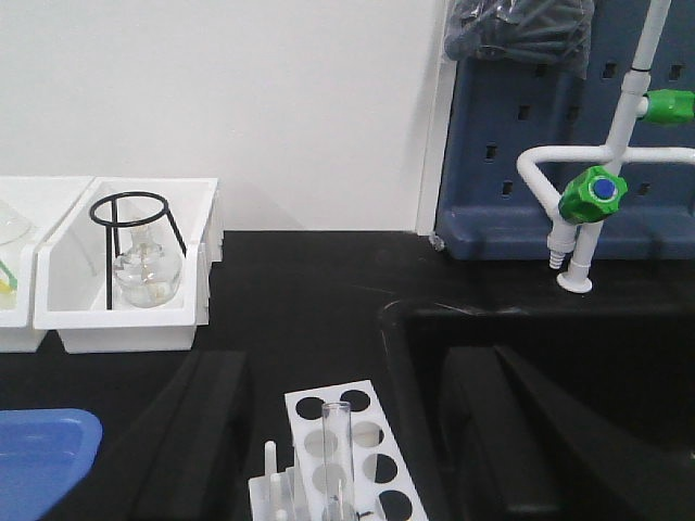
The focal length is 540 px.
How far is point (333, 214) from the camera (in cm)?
81.6
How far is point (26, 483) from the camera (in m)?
0.438
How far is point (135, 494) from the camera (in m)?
0.072
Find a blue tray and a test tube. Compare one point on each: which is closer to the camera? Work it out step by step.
Blue tray: pixel (49, 445), depth ≈ 46.1 cm
Test tube: pixel (339, 469), depth ≈ 35.5 cm
Compare the depths: 35.5 < 46.1
Closer to the camera: test tube
